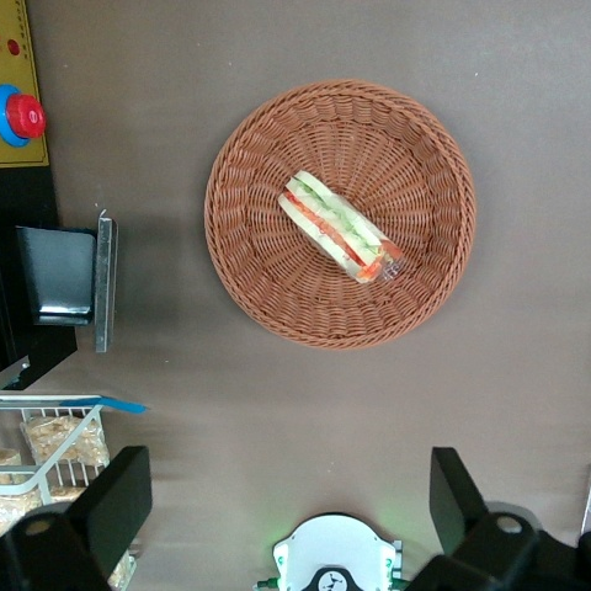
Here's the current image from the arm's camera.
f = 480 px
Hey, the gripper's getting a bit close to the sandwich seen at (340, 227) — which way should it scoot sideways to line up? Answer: right
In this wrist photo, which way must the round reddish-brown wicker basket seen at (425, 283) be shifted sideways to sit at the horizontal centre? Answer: left
